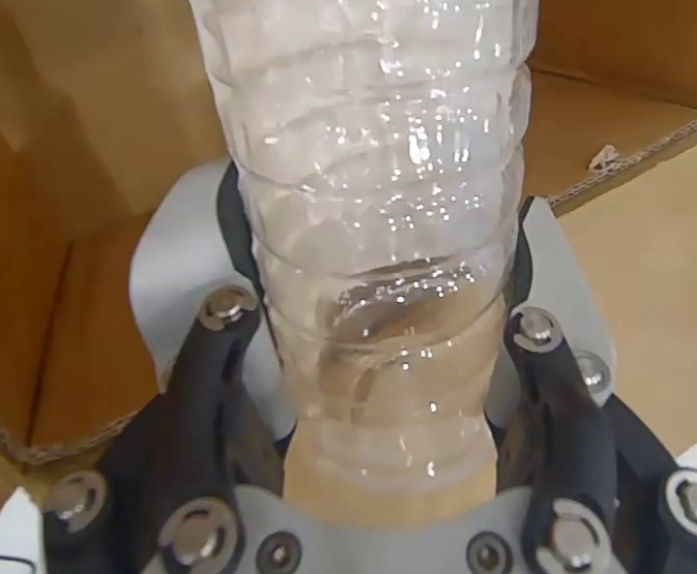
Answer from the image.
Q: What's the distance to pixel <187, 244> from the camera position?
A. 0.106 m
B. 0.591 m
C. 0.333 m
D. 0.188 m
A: A. 0.106 m
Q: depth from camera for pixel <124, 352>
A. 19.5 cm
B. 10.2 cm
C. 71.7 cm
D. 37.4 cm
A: A. 19.5 cm
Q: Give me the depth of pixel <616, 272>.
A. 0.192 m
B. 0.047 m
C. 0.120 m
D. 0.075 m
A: A. 0.192 m
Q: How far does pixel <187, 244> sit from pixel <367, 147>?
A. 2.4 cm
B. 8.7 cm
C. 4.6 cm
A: C. 4.6 cm
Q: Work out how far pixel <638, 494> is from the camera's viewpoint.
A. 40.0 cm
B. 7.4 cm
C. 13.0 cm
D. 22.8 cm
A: B. 7.4 cm
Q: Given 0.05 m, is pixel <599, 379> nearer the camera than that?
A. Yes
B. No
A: B. No
